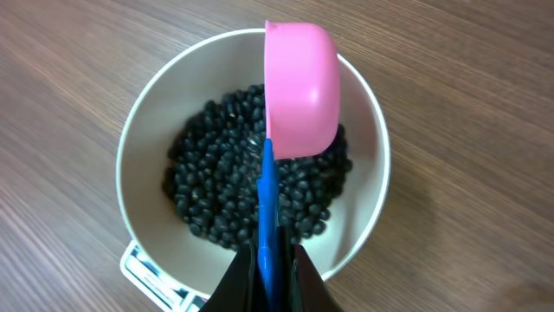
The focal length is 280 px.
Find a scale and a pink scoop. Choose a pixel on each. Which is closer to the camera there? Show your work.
Scale: pixel (158, 286), depth: about 24.7 cm
Pink scoop: pixel (300, 60), depth: about 12.8 cm
Compare the depths: 12.8 < 24.7
Closer to the camera: pink scoop
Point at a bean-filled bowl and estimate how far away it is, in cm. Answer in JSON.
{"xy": [193, 135], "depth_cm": 22.2}
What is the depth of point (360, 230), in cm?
15.2
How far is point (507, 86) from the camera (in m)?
0.245
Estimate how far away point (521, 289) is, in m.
0.212
